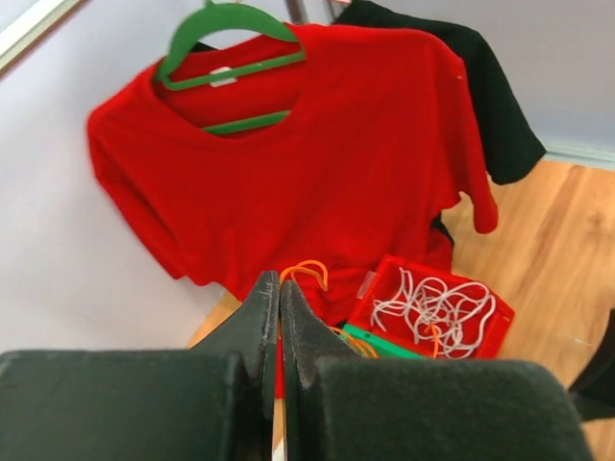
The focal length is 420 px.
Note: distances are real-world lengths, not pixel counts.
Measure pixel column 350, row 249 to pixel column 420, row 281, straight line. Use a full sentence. The actual distance between pixel column 350, row 249 and pixel column 420, row 281 is close to 11.3 cm.
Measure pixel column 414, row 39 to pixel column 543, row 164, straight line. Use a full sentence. The actual distance between pixel column 414, row 39 and pixel column 543, row 164 is close to 44.4 cm.
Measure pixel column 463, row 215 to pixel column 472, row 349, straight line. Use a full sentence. The actual distance between pixel column 463, row 215 and pixel column 472, row 349 is close to 24.6 cm.
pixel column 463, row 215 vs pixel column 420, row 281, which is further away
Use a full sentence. Of pixel column 463, row 215 and pixel column 420, row 281, the one with the larger depth is pixel column 463, row 215.
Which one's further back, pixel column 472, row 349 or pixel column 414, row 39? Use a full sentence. Of pixel column 472, row 349 and pixel column 414, row 39, the camera is farther from pixel column 472, row 349.
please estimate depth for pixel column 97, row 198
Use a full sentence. Pixel column 97, row 198 is at a depth of 52.6 cm.
